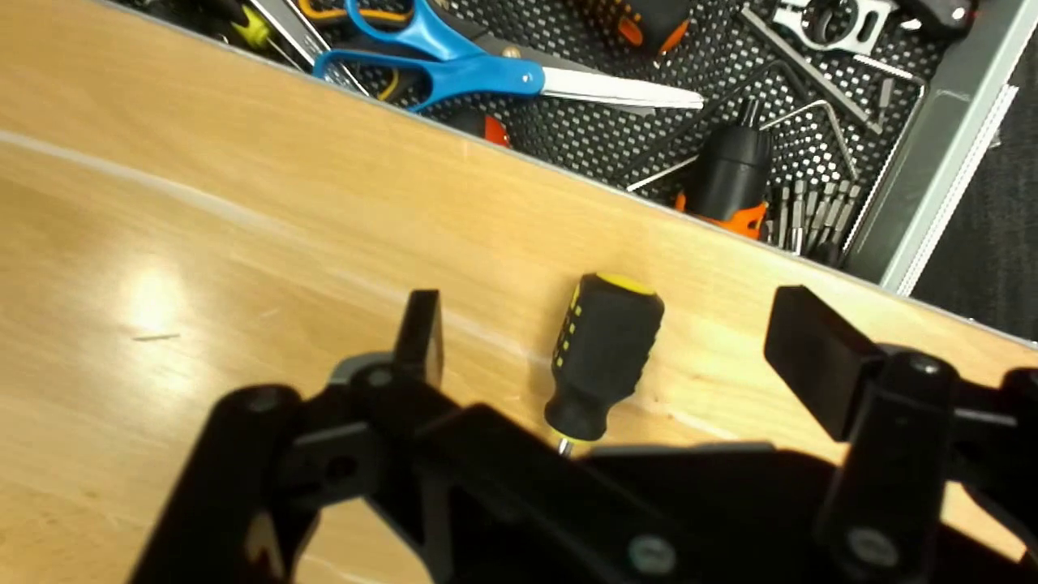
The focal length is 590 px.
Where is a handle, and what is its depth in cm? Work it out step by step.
Position in the image: (607, 349)
Edges: (556, 344), (640, 376)
Size in pixels = sqrt((640 - 556)^2 + (376 - 344)^2) = 90 px
True size: about 3.8 cm
Distance from the camera = focal length * true size / size in pixels = 590 * 3.8 / 90 = 24.9 cm
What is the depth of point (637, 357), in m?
0.246
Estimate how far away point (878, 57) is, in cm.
35.9
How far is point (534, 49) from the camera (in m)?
0.373
